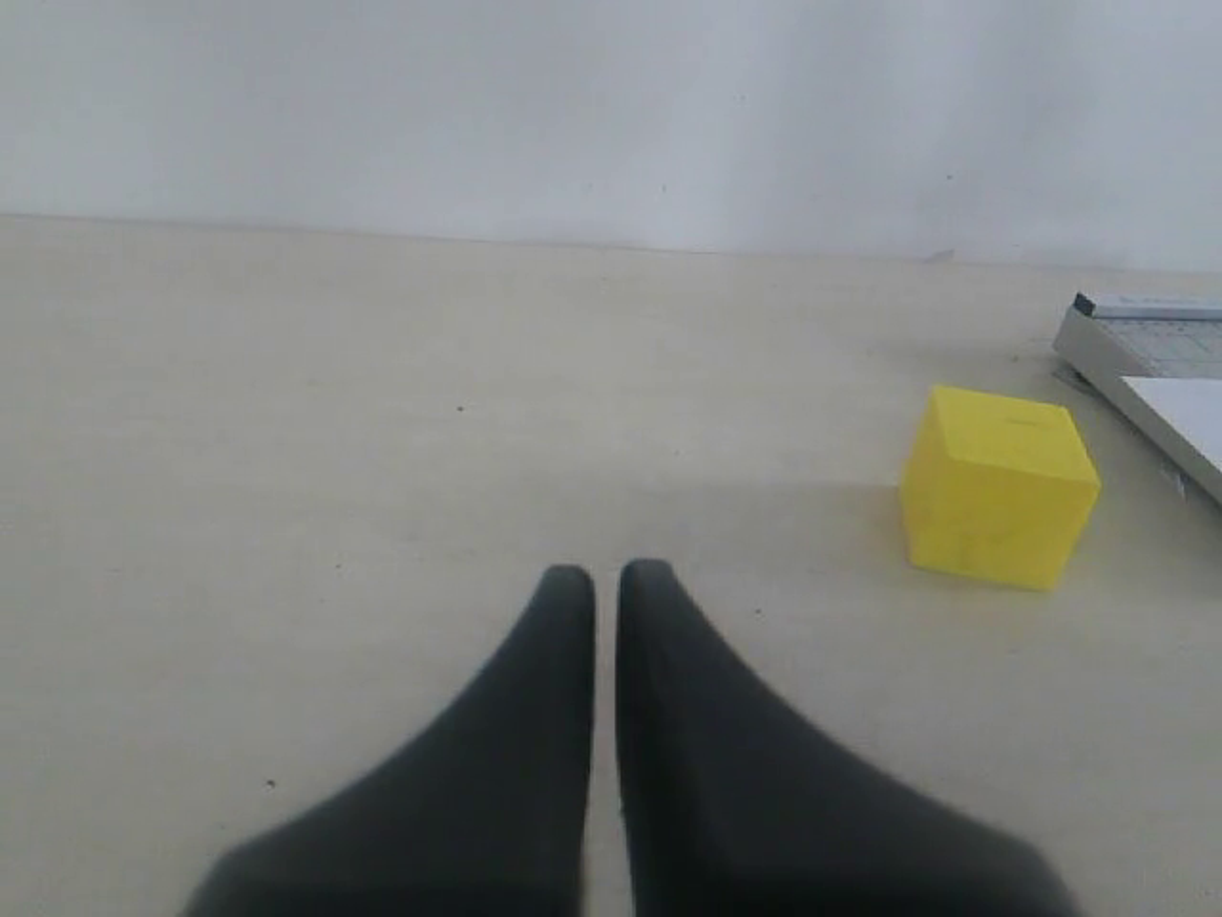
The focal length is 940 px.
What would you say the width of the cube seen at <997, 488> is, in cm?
That'd be about 8.5 cm.

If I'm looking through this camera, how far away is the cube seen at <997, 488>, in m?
I'd estimate 0.389 m.

